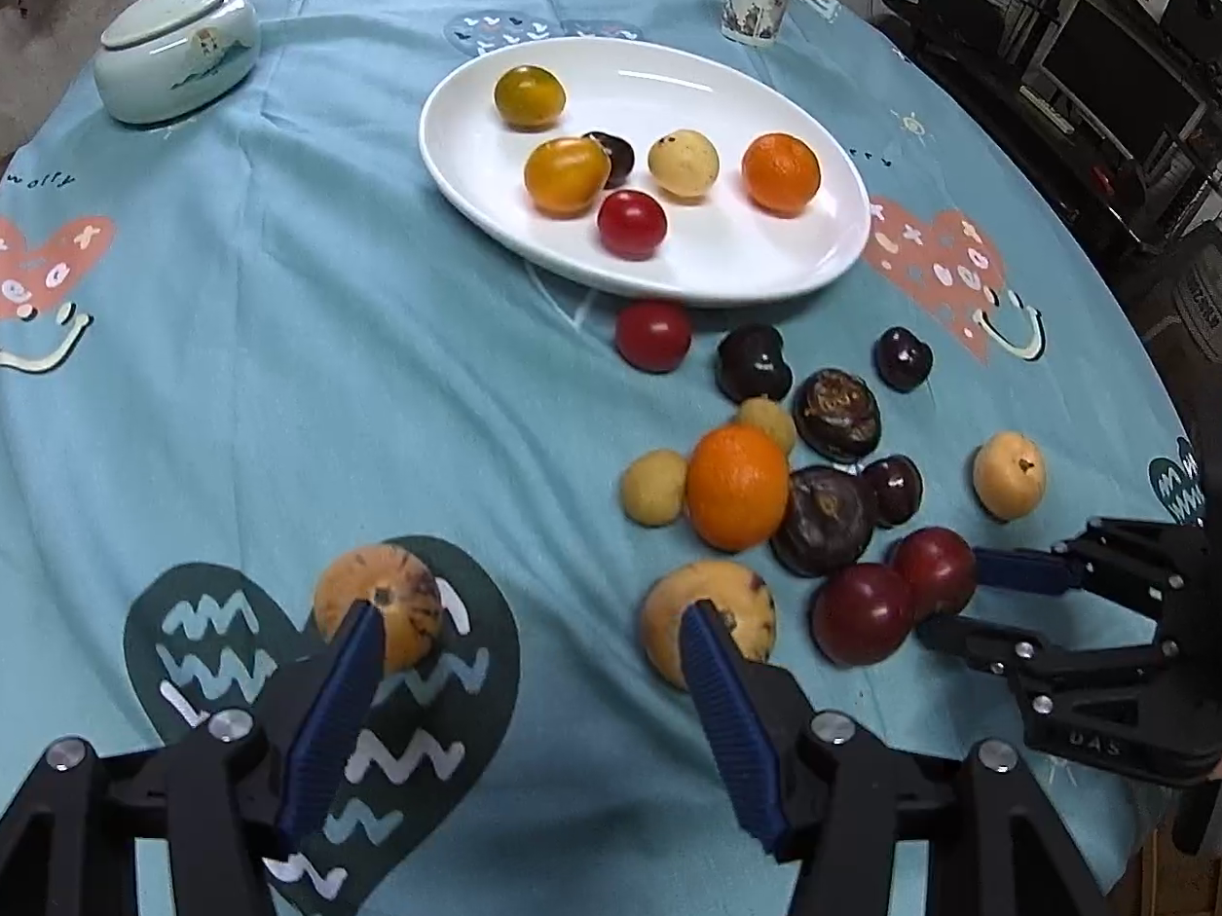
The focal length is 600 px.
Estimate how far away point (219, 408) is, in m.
0.23
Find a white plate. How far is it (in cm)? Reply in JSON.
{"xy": [726, 252], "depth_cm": 28.4}
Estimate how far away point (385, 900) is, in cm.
15.2
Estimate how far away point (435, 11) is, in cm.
40.7
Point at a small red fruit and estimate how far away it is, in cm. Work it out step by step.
Pixel: (651, 331)
Edge pixels: (614, 336), (691, 336)
Span in the image = 691 - 614 = 77 px
True span ≈ 3.2 cm
Distance from the camera = focal length · true span / span in the image = 600 · 3.2 / 77 = 24.9 cm
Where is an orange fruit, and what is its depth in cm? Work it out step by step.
Pixel: (737, 472)
Edge pixels: (737, 424), (737, 551)
Span in the image = 551 - 424 = 127 px
True span ≈ 4.4 cm
Distance from the camera = focal length · true span / span in the image = 600 · 4.4 / 127 = 20.8 cm
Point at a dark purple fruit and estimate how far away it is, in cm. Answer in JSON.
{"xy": [834, 406], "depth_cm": 23.2}
